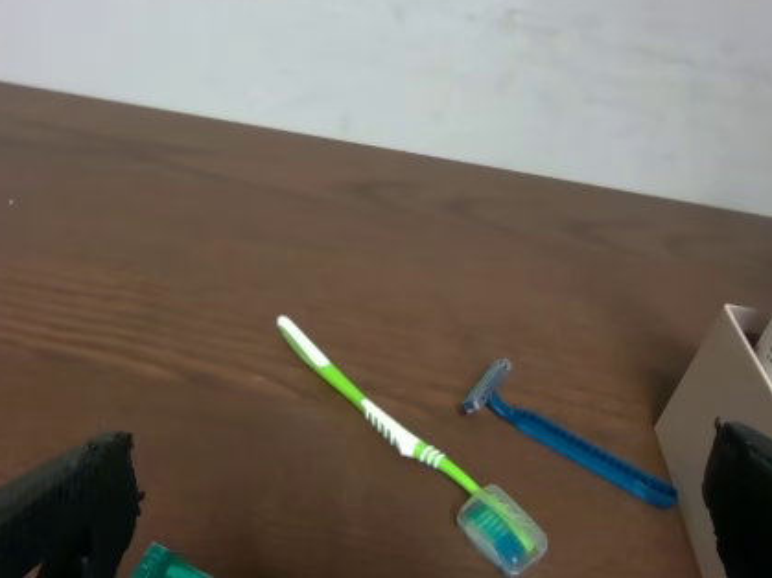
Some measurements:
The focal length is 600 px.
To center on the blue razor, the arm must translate right.
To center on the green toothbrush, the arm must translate right.
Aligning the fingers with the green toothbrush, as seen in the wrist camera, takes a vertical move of 152 mm down.
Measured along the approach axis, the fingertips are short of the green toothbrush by 107 mm.
